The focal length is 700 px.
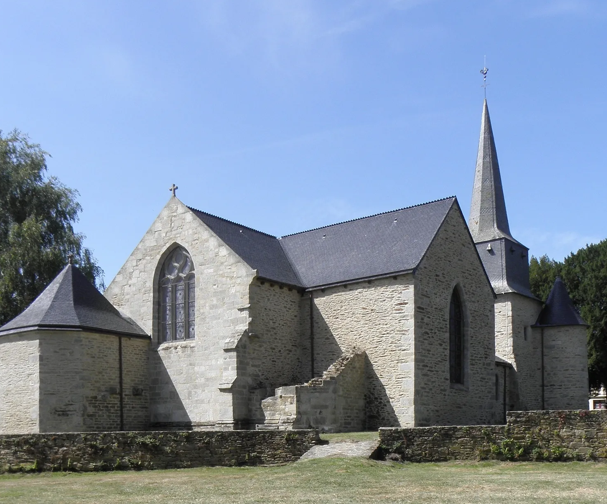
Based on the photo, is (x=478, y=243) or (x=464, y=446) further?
(x=478, y=243)

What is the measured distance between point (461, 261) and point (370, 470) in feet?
41.1

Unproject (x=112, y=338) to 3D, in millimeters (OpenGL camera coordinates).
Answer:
(-6225, -2823, -23113)

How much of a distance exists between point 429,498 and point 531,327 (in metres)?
22.9

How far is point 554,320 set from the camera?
31.2m

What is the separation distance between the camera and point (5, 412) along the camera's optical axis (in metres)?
21.3

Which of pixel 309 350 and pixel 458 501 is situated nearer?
pixel 458 501

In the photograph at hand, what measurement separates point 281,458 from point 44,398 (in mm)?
8787

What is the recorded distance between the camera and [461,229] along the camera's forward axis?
82.2 ft

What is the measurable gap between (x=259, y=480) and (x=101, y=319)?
12.1 m

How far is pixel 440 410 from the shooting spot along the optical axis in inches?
882

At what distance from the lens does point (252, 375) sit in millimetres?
22142

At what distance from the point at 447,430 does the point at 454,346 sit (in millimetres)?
9116

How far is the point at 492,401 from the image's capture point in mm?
25740

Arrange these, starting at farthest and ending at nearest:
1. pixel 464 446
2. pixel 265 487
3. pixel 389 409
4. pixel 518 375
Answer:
pixel 518 375 > pixel 389 409 > pixel 464 446 > pixel 265 487

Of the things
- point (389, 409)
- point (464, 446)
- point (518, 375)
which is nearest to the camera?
point (464, 446)

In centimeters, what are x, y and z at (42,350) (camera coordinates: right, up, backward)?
(-775, -291, -2108)

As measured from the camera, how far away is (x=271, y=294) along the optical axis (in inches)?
925

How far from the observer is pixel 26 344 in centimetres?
2131

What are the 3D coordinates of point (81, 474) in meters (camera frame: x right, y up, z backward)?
(-4.56, -4.58, -14.59)

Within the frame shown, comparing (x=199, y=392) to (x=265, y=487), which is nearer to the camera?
(x=265, y=487)

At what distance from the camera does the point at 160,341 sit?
24.7 meters

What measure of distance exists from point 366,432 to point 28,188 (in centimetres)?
1932
